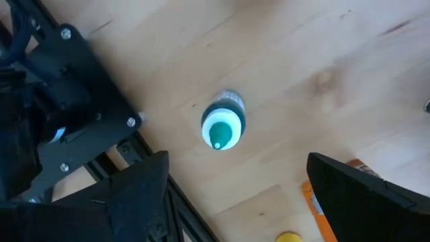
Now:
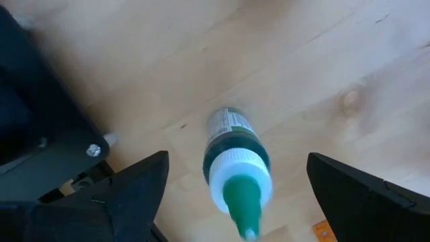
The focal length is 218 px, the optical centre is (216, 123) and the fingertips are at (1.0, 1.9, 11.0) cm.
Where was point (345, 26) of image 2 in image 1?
[316, 22]
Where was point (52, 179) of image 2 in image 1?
[101, 145]
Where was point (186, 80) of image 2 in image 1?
[195, 69]
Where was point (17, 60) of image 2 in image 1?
[82, 61]
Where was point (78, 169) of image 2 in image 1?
[119, 137]
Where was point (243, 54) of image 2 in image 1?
[237, 48]
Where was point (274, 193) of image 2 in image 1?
[266, 158]
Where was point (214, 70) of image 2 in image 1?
[215, 61]
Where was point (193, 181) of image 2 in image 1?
[203, 148]
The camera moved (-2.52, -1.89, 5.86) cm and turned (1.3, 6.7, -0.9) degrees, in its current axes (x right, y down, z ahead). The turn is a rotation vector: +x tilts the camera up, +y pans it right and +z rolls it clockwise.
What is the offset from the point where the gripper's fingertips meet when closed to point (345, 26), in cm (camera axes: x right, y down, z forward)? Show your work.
Same point in image 1: (316, 22)
Lens distortion: small
Without the rotation = (316, 22) rotated by (-1.3, -6.7, 0.9) degrees = (287, 34)
Shift in x = 287 - 345 = -58 px
Pixels from centre = 287 - 216 = 71 px
Depth = (focal length * move right - pixels from centre * move ahead) / shift = (218 * (-2.52) - 71 * 5.86) / (-58) = (-549.36 - 416.06) / (-58) = -965.42 / (-58) = 16.6 cm
Right of the camera = (x - centre x) * depth / focal length = (345 - 216) * 16.6 / 218 = 9.8 cm
Down from the camera = (y - centre y) * depth / focal length = (26 - 123) * 16.6 / 218 = -7.4 cm
From the fingertips = (right, down, depth) - fingertips = (9.8, -7.4, 16.6) - (1.0, 1.9, 11.0) = (8.8, -9.3, 5.6) cm
If I closed now, would that point be between the fingertips? no
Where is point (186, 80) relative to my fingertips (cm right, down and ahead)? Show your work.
Same point in image 1: (195, 69)
Lens distortion: small
Without the rotation = (195, 69) rotated by (-1.3, -6.7, 0.9) degrees = (170, 73)
Shift in x = 170 - 186 = -16 px
Pixels from centre = 170 - 216 = -46 px
Depth = (focal length * move right - pixels from centre * move ahead) / shift = (218 * (-2.52) - (-46) * 5.86) / (-16) = (-549.36 - (-269.56)) / (-16) = -279.8 / (-16) = 17.5 cm
Right of the camera = (x - centre x) * depth / focal length = (186 - 216) * 17.5 / 218 = -2.4 cm
Down from the camera = (y - centre y) * depth / focal length = (80 - 123) * 17.5 / 218 = -3.5 cm
From the fingertips = (right, down, depth) - fingertips = (-2.4, -3.5, 17.5) - (1.0, 1.9, 11.0) = (-3.4, -5.4, 6.5) cm
If I closed now, would that point be between the fingertips? no
